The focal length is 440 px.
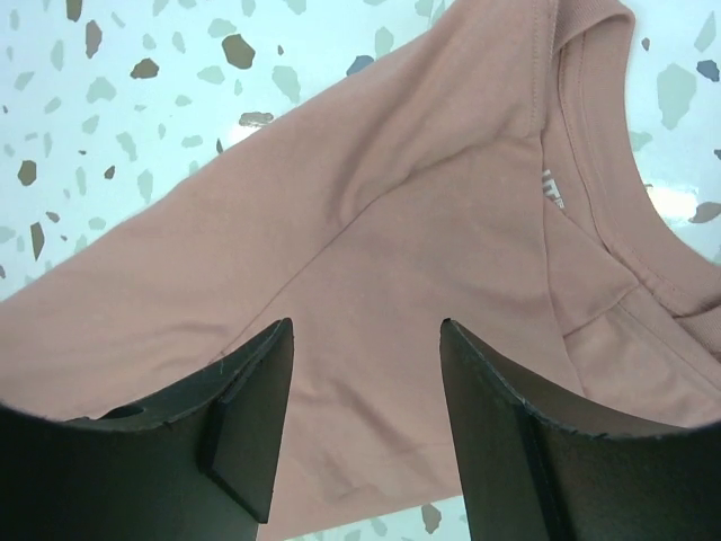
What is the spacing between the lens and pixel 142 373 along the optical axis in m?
0.301

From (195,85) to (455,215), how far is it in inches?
6.52

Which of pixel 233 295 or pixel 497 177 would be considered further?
pixel 233 295

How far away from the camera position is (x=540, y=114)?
0.211 m

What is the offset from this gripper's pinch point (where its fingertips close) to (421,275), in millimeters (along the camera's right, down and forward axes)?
(30, -19, 91)

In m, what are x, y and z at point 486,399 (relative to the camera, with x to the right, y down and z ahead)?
(0.025, 0.026, 0.094)

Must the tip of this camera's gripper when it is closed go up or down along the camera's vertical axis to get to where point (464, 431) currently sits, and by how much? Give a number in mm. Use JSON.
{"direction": "down", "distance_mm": 22}

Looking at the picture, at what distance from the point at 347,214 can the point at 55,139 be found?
0.663 feet

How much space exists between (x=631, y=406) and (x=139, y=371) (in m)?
0.302

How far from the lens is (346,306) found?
255 millimetres

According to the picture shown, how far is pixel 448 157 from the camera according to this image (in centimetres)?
22.5

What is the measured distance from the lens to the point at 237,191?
0.258 m

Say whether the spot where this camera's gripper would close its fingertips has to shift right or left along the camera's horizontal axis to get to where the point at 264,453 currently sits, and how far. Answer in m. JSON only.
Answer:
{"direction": "left", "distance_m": 0.025}

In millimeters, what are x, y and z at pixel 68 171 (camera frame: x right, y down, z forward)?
(-196, -69, 285)

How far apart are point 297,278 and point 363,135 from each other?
0.089 metres

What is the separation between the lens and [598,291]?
0.220 meters

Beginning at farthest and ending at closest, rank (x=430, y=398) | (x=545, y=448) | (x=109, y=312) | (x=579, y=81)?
(x=109, y=312)
(x=430, y=398)
(x=579, y=81)
(x=545, y=448)

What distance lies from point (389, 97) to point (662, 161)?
131 millimetres

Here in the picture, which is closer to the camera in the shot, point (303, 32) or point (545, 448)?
point (545, 448)

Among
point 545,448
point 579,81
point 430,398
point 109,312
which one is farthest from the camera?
point 109,312

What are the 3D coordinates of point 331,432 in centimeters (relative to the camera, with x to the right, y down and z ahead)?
(-2.3, 9.4, 27.0)

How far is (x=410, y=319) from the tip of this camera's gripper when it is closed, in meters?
0.100

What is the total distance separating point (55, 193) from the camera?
0.291 m

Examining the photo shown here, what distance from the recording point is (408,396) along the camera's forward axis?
0.837 ft

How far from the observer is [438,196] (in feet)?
0.756

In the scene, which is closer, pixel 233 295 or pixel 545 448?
pixel 545 448

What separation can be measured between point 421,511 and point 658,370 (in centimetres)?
15.6
